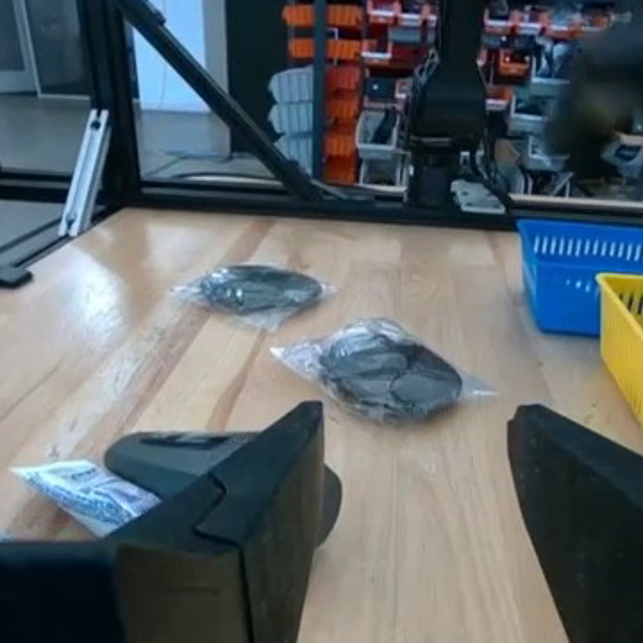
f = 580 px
[request] A list sorted from nearest to farthest from the camera puts the bottle at (x=170, y=454) before the discs at (x=252, y=284). Is that order wrong or correct?
(A) correct
(B) wrong
[reply] A
[request] To make the discs at (x=252, y=284) as far from the camera as the bottle at (x=170, y=454), which way would the discs at (x=252, y=284) need to move, toward the camera or away from the camera?
(A) away from the camera
(B) toward the camera
[reply] B
